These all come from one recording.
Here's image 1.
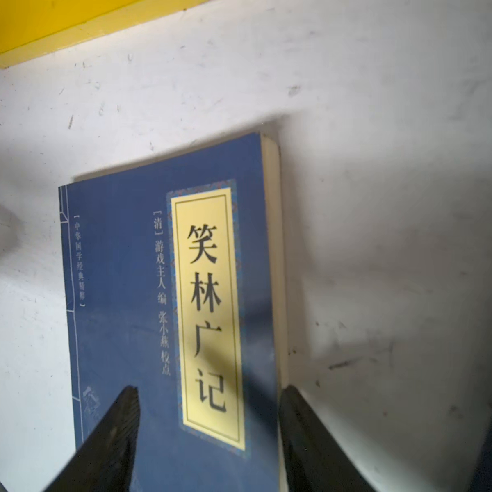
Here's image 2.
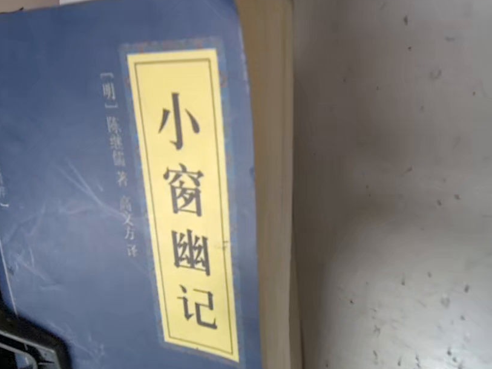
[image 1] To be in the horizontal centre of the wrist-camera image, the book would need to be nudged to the right.
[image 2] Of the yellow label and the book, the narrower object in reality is the yellow label.
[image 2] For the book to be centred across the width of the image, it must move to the right.
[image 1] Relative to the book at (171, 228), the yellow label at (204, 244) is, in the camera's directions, 1.4 cm to the right, 0.6 cm down and 0.9 cm back.
